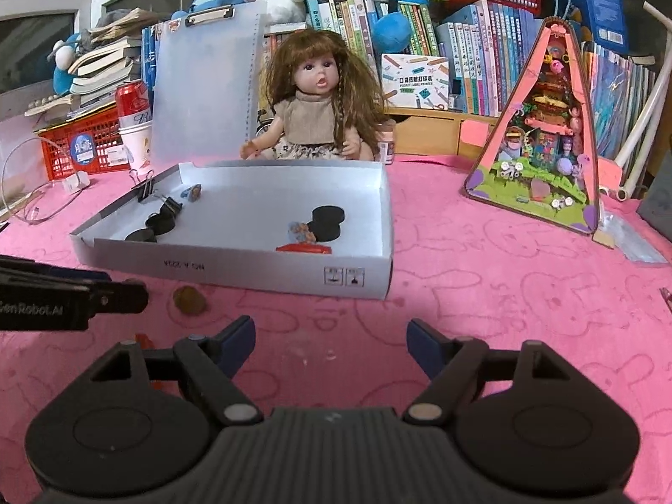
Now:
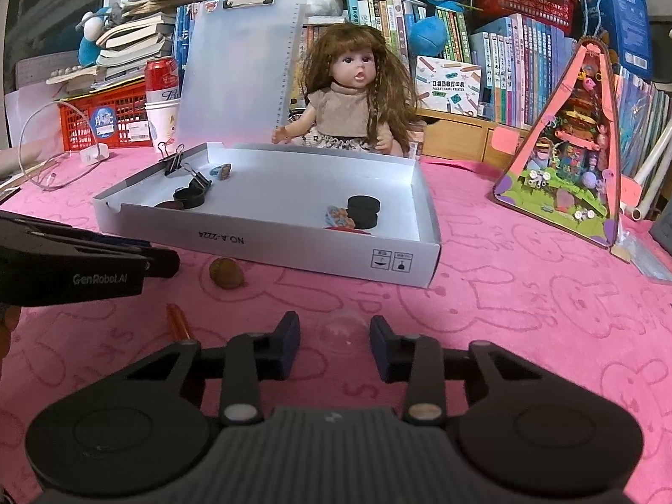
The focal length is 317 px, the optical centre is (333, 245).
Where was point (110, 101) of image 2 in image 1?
[87, 128]
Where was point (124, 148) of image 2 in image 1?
[105, 173]
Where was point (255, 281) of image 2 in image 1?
[217, 305]
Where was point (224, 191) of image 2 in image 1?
[194, 214]
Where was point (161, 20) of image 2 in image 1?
[127, 44]
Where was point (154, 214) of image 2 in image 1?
[122, 247]
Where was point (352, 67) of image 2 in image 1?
[313, 74]
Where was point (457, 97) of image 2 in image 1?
[426, 92]
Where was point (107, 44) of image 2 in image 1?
[79, 72]
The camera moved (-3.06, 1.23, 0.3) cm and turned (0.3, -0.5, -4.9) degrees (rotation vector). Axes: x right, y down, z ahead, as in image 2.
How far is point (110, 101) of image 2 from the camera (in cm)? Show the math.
Match in image 1: (87, 128)
Lens distortion: too large to triangulate
Depth ≈ 52.6 cm
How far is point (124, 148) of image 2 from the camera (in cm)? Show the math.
Match in image 1: (105, 173)
Lens distortion: too large to triangulate
Depth ≈ 56.3 cm
